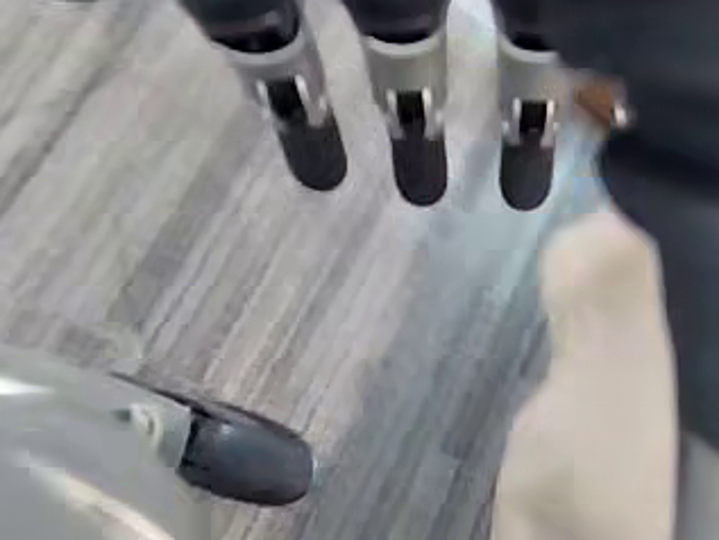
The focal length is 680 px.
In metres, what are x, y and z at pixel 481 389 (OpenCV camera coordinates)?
(0.109, 0.107, 0.606)

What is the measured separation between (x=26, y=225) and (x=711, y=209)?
1.973 ft

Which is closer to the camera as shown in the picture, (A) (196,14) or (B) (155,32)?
(A) (196,14)

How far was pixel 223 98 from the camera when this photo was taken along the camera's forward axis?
24.86 inches

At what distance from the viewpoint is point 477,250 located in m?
0.633

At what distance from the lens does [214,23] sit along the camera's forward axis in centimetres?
12.6

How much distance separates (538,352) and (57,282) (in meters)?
0.390

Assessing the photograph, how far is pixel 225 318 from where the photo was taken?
0.590 metres

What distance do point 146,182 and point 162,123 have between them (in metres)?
0.053

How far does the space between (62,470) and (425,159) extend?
0.120m

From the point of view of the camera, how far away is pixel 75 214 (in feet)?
1.945

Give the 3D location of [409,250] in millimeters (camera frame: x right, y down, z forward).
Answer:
(46, -17, 625)

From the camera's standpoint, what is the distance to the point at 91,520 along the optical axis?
0.181 meters

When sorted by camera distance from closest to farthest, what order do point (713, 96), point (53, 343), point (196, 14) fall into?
point (713, 96) < point (196, 14) < point (53, 343)

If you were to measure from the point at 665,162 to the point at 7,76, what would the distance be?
0.641 meters

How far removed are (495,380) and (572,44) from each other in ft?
1.881

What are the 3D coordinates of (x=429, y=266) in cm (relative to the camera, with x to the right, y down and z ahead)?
(6.4, -0.3, 62.4)

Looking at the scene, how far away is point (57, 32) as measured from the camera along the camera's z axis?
2.038ft

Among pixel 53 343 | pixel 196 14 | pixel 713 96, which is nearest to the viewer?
pixel 713 96

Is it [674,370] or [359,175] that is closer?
[674,370]

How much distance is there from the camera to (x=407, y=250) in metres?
0.624

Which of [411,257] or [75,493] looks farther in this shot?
[411,257]

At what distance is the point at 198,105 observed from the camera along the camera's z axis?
24.64 inches
